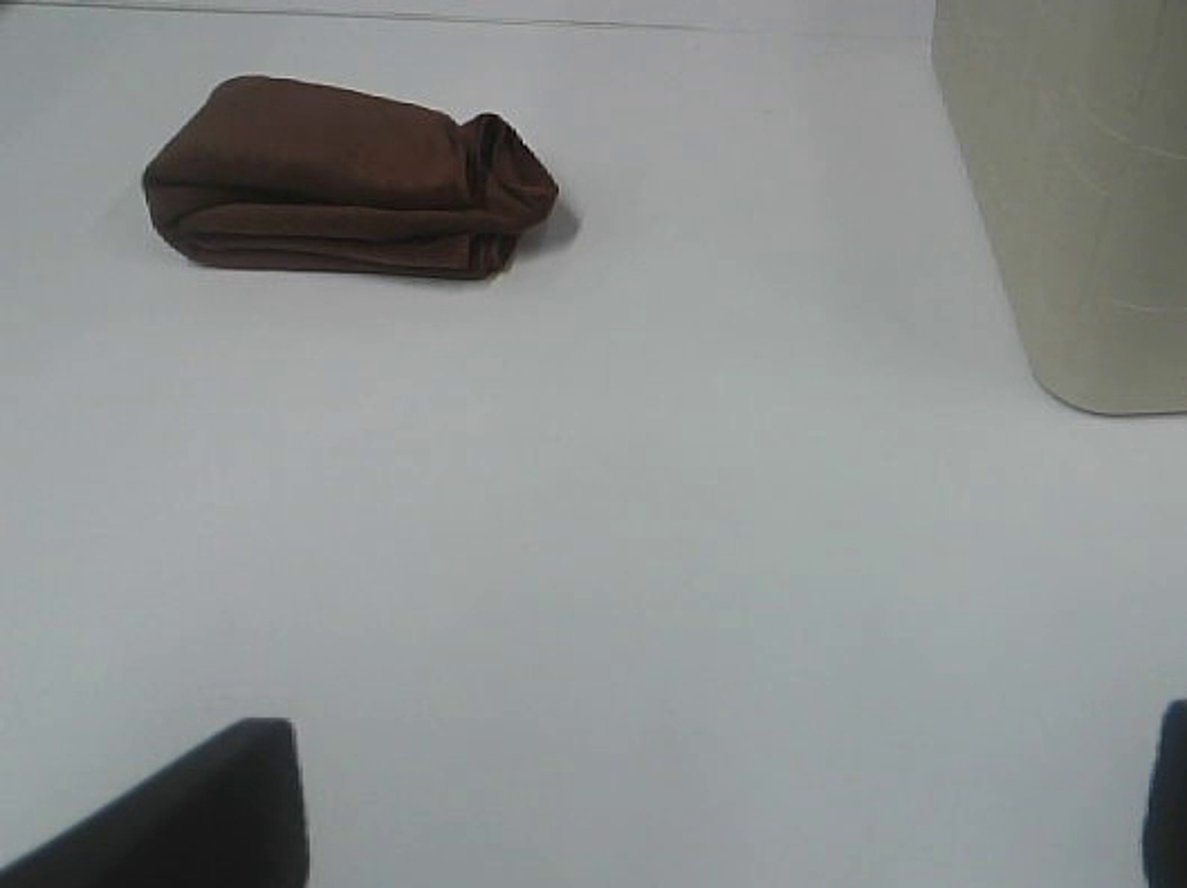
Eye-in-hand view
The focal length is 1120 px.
Guess the length of the towel @ (x=292, y=173). (in m)
Answer:
0.186
Give your best guess for how wide the towel @ (x=292, y=173) is. (in m)
Answer:
0.085
